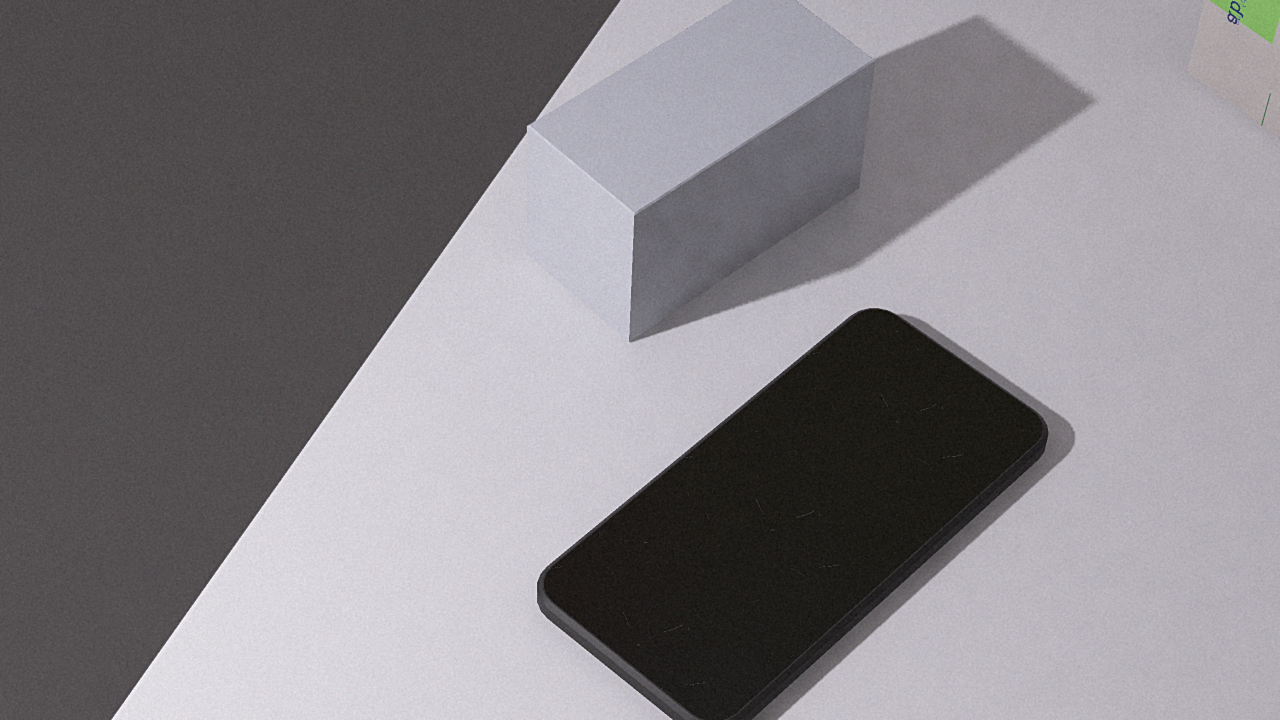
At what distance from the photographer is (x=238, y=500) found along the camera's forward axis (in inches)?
70.39

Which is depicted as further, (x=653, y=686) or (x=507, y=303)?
(x=507, y=303)

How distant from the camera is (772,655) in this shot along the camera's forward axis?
0.817 metres

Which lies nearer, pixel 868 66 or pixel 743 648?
pixel 743 648

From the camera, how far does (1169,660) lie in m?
0.830

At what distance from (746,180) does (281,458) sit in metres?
0.961

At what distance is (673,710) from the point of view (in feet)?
2.647

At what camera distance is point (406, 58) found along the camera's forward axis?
204.1cm

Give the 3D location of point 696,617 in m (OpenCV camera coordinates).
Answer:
(0.016, 0.073, 0.825)

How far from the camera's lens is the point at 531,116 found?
6.589ft

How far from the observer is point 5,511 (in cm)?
177.7

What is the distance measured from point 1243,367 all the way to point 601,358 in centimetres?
19.9

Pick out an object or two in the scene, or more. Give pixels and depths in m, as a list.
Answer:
- block [696,159]: 0.871 m

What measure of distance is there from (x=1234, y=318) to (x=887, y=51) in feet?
0.512

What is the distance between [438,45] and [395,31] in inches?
1.33

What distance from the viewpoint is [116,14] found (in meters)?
2.061

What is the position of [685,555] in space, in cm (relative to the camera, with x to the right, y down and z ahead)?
(1.3, 5.6, 83.9)
